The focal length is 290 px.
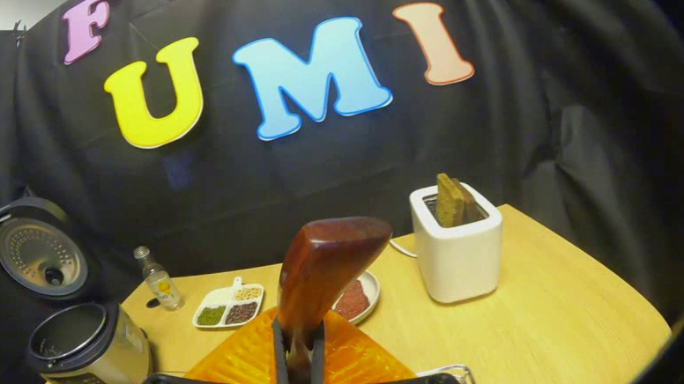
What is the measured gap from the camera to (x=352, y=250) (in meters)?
0.082

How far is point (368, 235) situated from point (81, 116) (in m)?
0.969

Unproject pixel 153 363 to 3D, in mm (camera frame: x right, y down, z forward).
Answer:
(-347, 389, 361)

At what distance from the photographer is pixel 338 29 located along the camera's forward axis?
64.5 cm

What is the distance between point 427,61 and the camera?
26.54 inches

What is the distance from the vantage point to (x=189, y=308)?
557mm

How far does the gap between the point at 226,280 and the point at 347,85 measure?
0.659 metres

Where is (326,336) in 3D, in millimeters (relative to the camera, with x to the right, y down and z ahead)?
(-4, 69, 104)

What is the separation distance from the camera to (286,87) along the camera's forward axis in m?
0.675

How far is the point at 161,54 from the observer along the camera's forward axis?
0.590 metres

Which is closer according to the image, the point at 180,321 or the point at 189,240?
the point at 180,321

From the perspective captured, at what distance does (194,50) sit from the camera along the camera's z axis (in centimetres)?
61.7

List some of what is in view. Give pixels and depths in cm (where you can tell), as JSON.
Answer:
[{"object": "white toaster", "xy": [457, 245], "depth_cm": 37.9}, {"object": "dark wooden spoon", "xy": [324, 267], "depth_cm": 8.3}, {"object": "table", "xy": [553, 342]}, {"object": "small bottle", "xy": [157, 280], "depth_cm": 52.8}, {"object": "rice cooker", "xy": [86, 350]}, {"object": "chopstick holder", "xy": [457, 372]}]

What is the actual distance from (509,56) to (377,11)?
415 mm

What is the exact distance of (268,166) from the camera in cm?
71.9

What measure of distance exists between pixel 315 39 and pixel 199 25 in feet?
1.127

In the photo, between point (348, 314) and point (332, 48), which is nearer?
point (348, 314)
